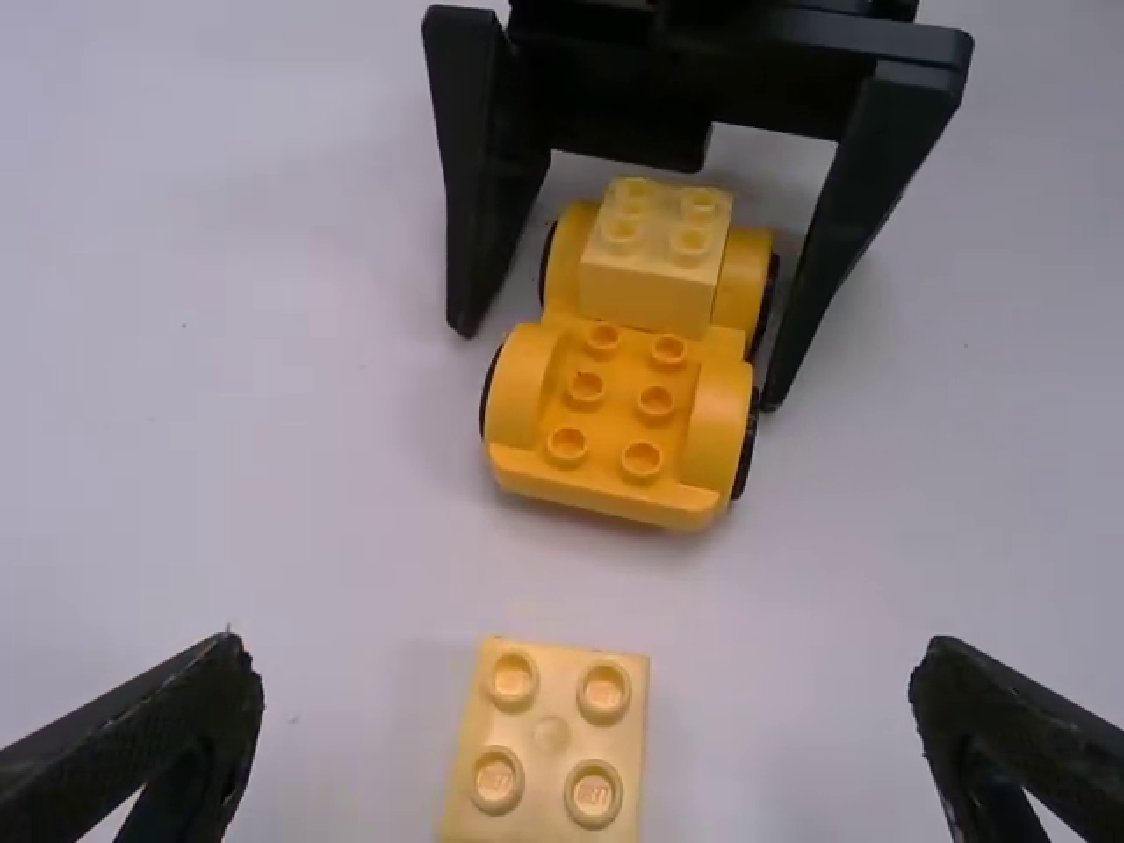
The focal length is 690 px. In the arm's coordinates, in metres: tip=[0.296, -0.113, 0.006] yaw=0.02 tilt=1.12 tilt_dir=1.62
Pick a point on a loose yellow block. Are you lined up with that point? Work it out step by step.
Loose yellow block: at (548, 747)
Going straight down, the gripper lands at: (591, 729)
Gap right in the picture ≈ -0.008 m
Gap up in the picture ≈ -0.003 m
Picture right, in the arm's axes = (cos(yaw), sin(yaw)) = (cos(0.02), sin(0.02)) = (1.000, 0.020)
Picture up, in the arm's axes = (-sin(yaw), cos(yaw)) = (-0.020, 1.000)
Move = gap right * picture right + gap up * picture up = -0.008 * (1.000, 0.020) + (-0.003) * (-0.020, 1.000) = (-0.008, -0.003) m
Target = tip + move = (0.296, -0.113) + (-0.008, -0.003) = (0.288, -0.116) m
Distance to move = sqrt((-0.008)^2 + (-0.003)^2) = 0.009 m
Lined up (within 0.02 m)? 0.009 < 0.02, so yes
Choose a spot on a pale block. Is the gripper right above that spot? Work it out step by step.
Pale block: at (654, 264)
Going straight down, the gripper lands at: (591, 729)
Gap right in the picture ≈ 0.017 m
Gap up in the picture ≈ 0.097 m
Picture right, in the arm's axes = (cos(yaw), sin(yaw)) = (cos(0.02), sin(0.02)) = (1.000, 0.020)
Picture up, in the arm's axes = (-sin(yaw), cos(yaw)) = (-0.020, 1.000)
Move = gap right * picture right + gap up * picture up = 0.017 * (1.000, 0.020) + 0.097 * (-0.020, 1.000) = (0.015, 0.097) m
Target = tip + move = (0.296, -0.113) + (0.015, 0.097) = (0.311, -0.016) m
Distance to move = sqrt(0.015^2 + 0.097^2) = 0.098 m
Lined up (within 0.02 m)? 0.098 >= 0.02, so no
